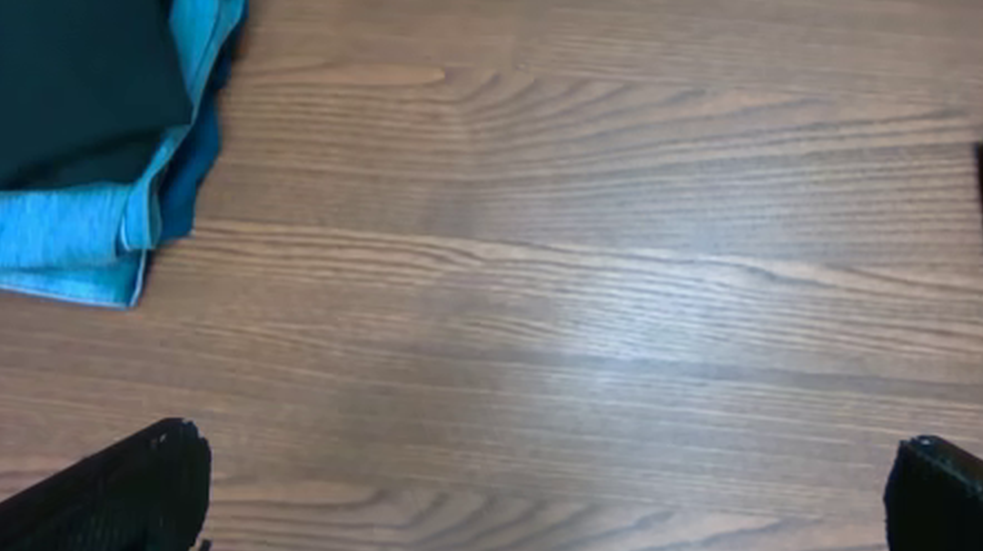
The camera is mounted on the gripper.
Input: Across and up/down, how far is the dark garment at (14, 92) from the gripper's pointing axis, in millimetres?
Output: You'd move 300 mm left and 46 mm down.
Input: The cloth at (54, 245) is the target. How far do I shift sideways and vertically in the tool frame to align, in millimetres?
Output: Go 294 mm left and 134 mm down.
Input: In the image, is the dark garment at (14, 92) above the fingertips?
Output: Yes.
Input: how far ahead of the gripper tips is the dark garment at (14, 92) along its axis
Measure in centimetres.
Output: 31.3 cm or so.
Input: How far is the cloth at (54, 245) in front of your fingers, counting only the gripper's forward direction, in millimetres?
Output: Close to 297 mm.
